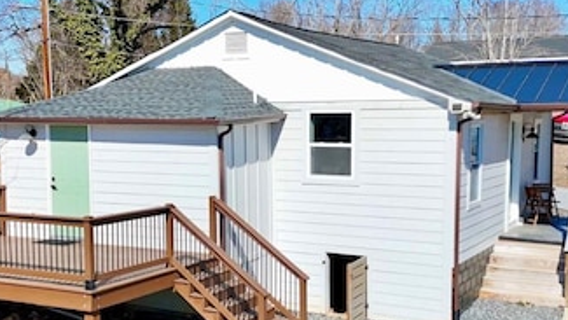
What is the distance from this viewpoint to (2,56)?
3999cm

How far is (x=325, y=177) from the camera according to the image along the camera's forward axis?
11054mm

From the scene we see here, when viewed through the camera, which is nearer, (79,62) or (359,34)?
(79,62)

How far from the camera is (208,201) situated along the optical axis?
9747 mm

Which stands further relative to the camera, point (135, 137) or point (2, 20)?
point (2, 20)

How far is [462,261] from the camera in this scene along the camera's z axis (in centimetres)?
1086

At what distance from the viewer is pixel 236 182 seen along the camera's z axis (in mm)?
10183

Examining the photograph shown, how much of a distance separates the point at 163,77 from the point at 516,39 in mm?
27061

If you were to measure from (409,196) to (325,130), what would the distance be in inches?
66.8

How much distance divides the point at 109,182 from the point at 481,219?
6.08 meters

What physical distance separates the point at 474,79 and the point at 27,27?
17257 millimetres

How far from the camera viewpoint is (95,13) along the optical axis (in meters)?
25.5

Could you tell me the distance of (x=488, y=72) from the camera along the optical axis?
45.7ft

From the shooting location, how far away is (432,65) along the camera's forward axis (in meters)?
14.8

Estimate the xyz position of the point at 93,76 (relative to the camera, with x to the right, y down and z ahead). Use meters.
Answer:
(-7.06, -3.10, 25.70)

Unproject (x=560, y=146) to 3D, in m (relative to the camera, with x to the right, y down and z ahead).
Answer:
(13.01, -0.65, 34.08)

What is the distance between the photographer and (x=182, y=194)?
991 centimetres

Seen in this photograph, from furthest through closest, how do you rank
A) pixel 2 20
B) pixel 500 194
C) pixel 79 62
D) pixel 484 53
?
pixel 484 53 > pixel 79 62 > pixel 2 20 > pixel 500 194

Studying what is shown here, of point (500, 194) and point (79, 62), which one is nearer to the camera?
point (500, 194)

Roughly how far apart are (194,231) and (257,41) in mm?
3936

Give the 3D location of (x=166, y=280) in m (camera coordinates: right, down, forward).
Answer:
(-1.49, 1.53, 8.80)

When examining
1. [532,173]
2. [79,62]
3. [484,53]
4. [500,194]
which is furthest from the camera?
[484,53]

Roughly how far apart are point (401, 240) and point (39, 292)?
529cm
